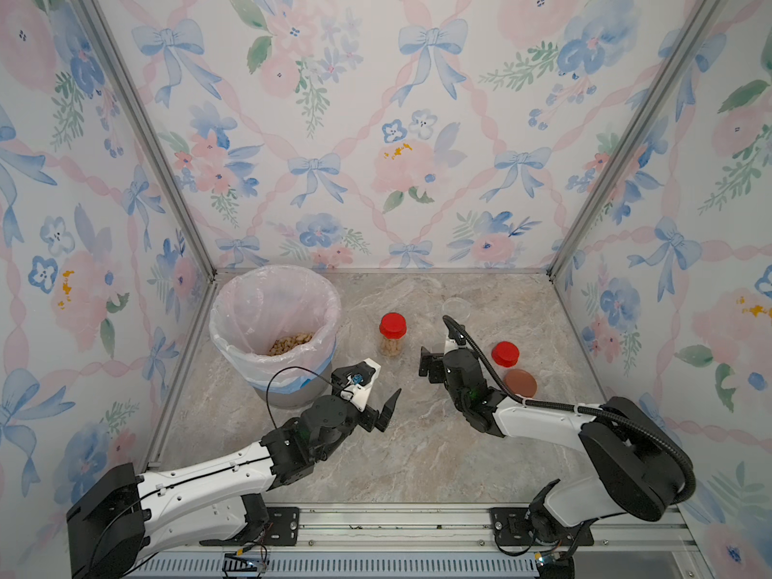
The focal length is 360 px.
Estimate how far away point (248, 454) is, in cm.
54.6
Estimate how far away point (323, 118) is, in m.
0.890
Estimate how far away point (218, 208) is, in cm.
108.3
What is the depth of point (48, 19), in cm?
62.6
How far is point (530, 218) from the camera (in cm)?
111.1
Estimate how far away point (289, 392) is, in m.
0.756
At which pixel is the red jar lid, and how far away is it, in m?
(505, 353), 1.013 m
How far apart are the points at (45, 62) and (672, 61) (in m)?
1.219
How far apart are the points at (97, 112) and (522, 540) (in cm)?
124.2
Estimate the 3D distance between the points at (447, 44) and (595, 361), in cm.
93.3
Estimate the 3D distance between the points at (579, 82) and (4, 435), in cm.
128.4
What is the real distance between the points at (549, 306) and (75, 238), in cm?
122.8
